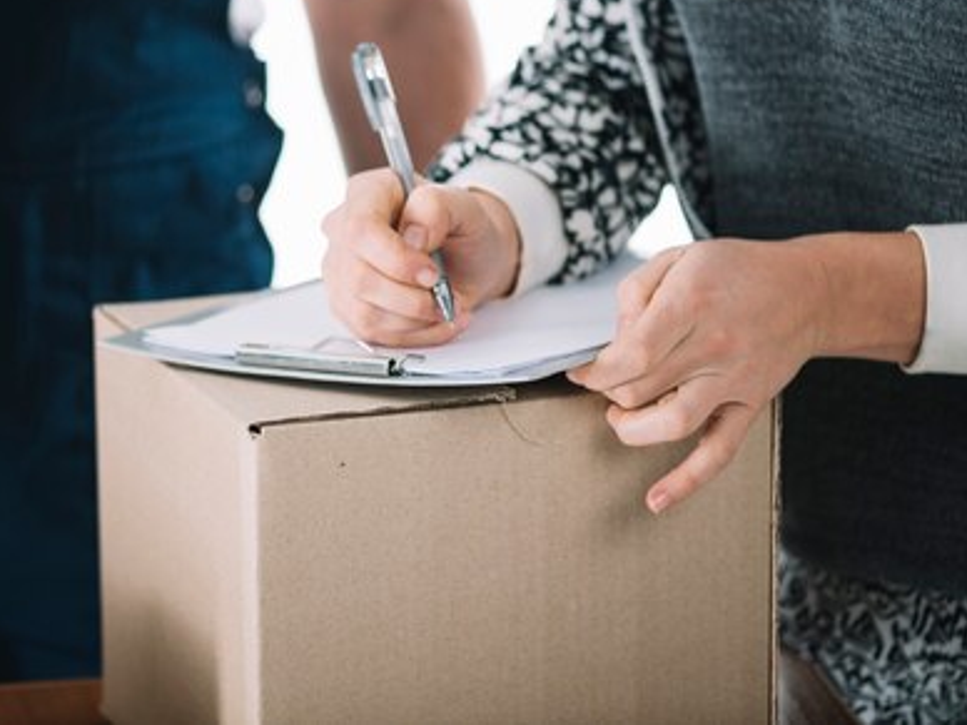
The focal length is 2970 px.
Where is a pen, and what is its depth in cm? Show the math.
Location: (395, 148)
Endpoints: (362, 43), (452, 322)
Span in pixels = sqrt((452 - 362)^2 + (322 - 43)^2) = 293 px
Actual span ≈ 14.7 cm
Distance = focal length * actual span / span in pixels = 2970 * 14.7 / 293 = 149.0 cm
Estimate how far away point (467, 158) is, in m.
1.677
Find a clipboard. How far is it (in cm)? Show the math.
Location: (340, 357)
Endpoints: (105, 342), (609, 332)
Span in pixels = sqrt((609 - 105)^2 + (342 - 332)^2) = 504 px
Actual span ≈ 25.0 cm
Distance = focal length * actual span / span in pixels = 2970 * 25.0 / 504 = 147.3 cm
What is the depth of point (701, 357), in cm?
140.2
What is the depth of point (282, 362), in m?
1.424
